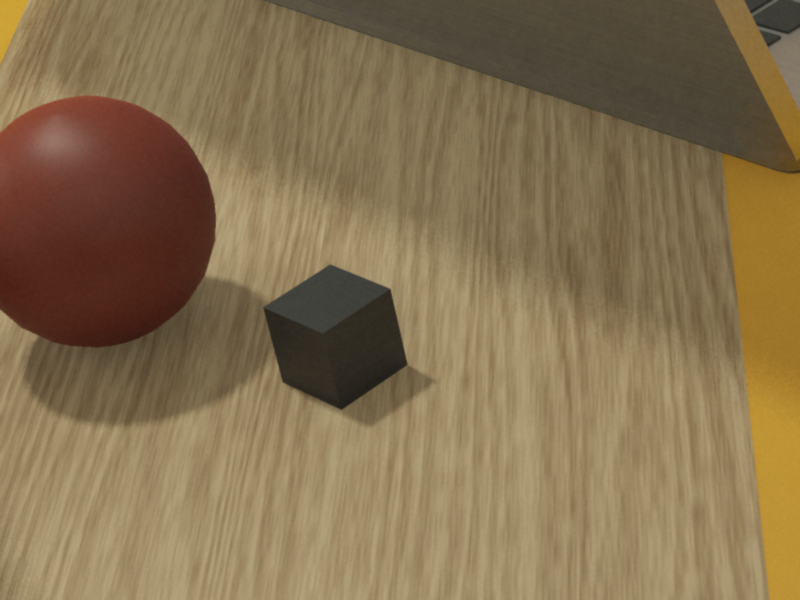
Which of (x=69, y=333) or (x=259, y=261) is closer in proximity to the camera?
(x=69, y=333)

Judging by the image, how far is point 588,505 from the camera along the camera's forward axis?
0.552m

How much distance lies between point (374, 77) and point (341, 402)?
183mm

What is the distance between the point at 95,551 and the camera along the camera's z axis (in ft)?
1.883

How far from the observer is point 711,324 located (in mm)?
606

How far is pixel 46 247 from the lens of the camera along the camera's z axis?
24.05 inches

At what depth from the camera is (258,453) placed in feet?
1.954

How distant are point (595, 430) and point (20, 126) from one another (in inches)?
6.73

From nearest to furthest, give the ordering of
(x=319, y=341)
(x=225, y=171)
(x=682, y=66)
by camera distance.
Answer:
(x=319, y=341) → (x=682, y=66) → (x=225, y=171)

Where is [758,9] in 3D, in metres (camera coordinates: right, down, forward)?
(0.107, -0.087, 0.722)

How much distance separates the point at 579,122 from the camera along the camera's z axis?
27.91 inches

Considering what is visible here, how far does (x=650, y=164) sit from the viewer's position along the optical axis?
0.680m

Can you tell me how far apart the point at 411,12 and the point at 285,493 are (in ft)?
0.718

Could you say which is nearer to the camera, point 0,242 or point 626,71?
point 0,242

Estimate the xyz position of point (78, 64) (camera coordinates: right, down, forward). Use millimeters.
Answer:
(-108, -79, 811)

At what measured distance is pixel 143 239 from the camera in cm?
61.5

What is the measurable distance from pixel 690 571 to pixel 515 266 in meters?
0.143
